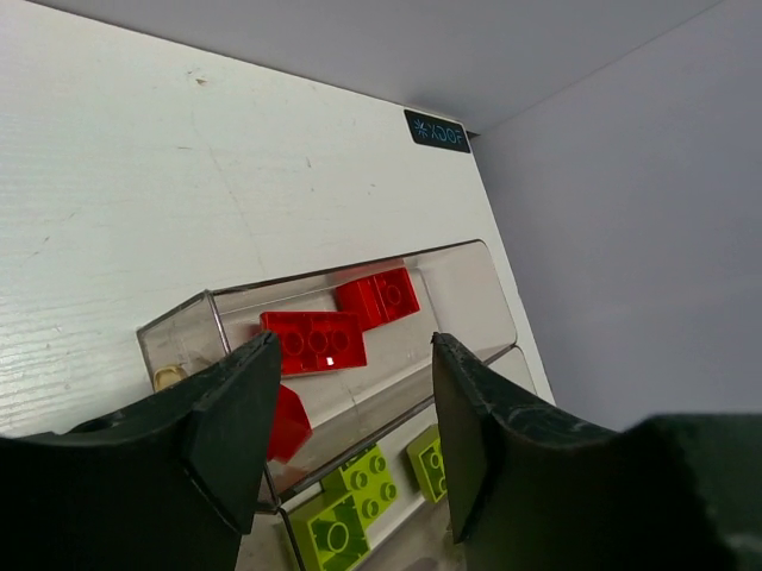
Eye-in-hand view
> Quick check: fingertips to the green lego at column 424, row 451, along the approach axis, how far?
1.0 inches.
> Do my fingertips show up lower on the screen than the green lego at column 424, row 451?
No.
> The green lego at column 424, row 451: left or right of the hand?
Right.
